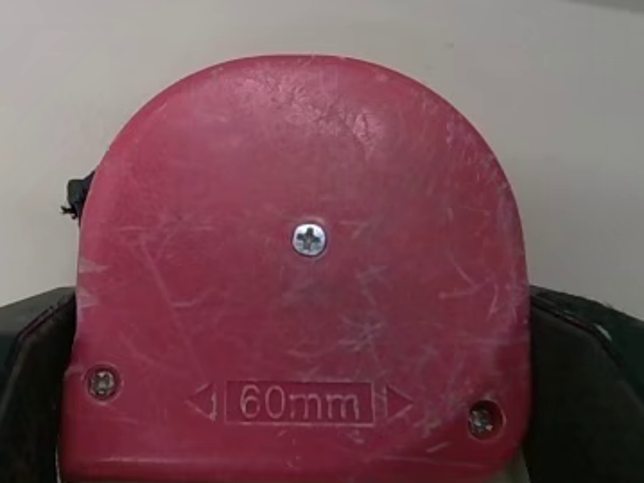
Find the depth of pixel [304, 351].
1. 5.0 cm
2. 8.4 cm
3. 3.0 cm
Answer: 2.
depth of pixel [327, 318]
1. 8.5 cm
2. 12.5 cm
Answer: 1.
Tell me how far into the scene pixel [582, 324] sits, measured from the camera.
1. 15.2 cm
2. 8.4 cm
3. 27.5 cm
Answer: 2.
Pixel [544, 408] and pixel [214, 61]: which of them is farther from the lens?
1. pixel [544, 408]
2. pixel [214, 61]
Answer: 2.
